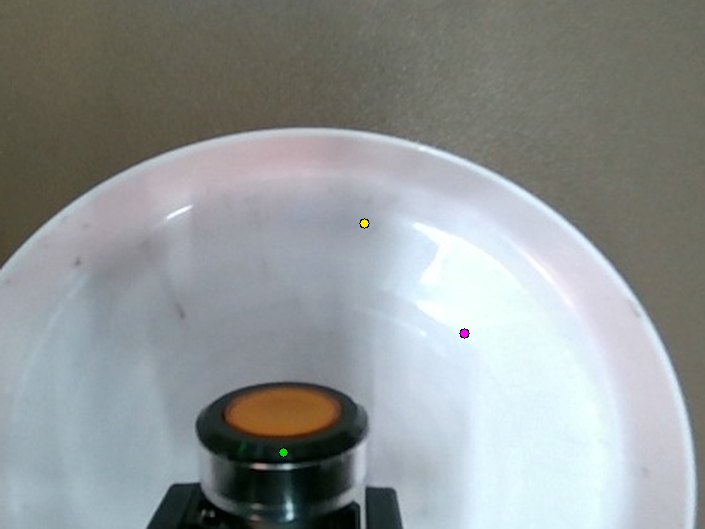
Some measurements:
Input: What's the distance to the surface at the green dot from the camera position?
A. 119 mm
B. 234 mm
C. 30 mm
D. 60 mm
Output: A
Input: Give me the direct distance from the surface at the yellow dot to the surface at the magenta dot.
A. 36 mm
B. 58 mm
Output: A
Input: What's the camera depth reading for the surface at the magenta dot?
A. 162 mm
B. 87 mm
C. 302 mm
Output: A
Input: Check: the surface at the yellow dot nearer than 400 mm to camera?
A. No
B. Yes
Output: B
